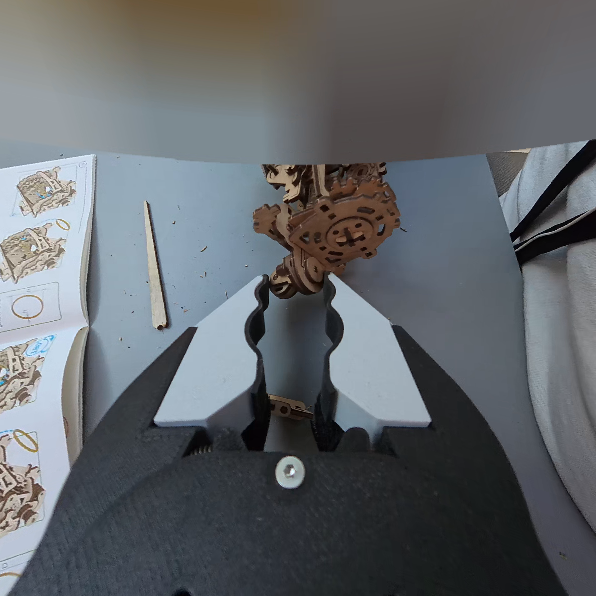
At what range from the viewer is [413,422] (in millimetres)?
63

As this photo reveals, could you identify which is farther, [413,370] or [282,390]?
[282,390]

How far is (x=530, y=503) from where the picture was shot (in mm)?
134

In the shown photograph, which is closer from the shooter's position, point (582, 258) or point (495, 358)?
point (582, 258)

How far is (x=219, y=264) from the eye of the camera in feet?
0.589

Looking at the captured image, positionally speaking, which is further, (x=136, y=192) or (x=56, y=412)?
(x=136, y=192)

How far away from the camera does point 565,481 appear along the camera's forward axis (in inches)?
5.32

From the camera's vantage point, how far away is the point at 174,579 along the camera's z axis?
0.125 ft

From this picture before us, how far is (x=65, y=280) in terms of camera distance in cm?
16.5

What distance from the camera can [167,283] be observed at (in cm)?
17.4

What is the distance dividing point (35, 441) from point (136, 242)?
0.128 meters

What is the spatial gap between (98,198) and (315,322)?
196 mm

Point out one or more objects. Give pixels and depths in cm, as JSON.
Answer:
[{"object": "model", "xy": [325, 232], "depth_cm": 12.4}, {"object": "long tapered wooden stick", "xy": [155, 267], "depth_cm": 17.4}, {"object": "open instruction booklet", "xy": [42, 258], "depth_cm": 17.2}]

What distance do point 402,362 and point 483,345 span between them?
0.398ft

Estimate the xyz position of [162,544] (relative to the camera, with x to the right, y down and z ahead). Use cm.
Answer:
(-2.2, 4.1, 4.1)

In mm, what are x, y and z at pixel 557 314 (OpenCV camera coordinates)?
(154, 10, 148)

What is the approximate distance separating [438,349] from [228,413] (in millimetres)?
144

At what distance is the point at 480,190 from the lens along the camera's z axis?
204mm
